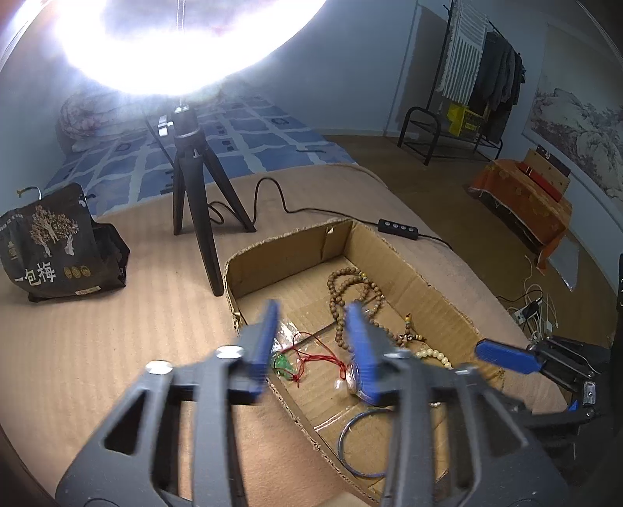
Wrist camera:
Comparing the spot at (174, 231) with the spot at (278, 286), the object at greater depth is the spot at (174, 231).
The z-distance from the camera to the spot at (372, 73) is 140.4 cm.
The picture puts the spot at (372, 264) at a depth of 27.9 cm.
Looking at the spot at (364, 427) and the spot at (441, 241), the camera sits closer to the spot at (364, 427).
